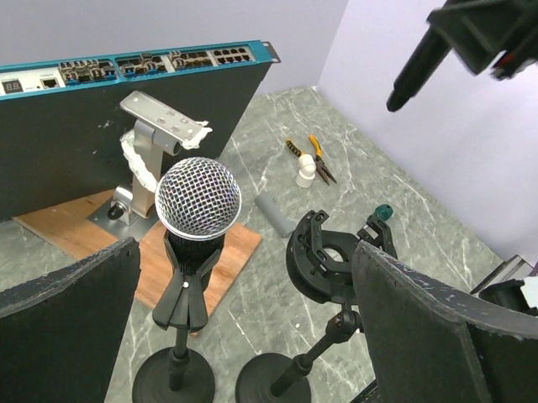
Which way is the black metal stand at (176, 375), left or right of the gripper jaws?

Left.

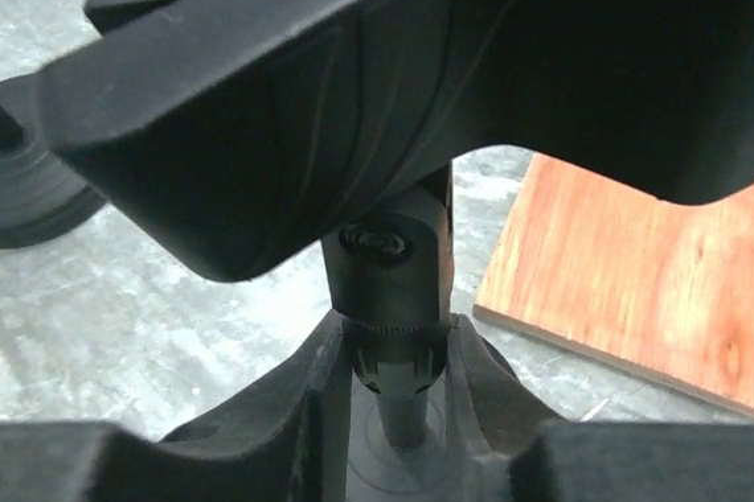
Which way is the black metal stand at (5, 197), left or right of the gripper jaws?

Left.

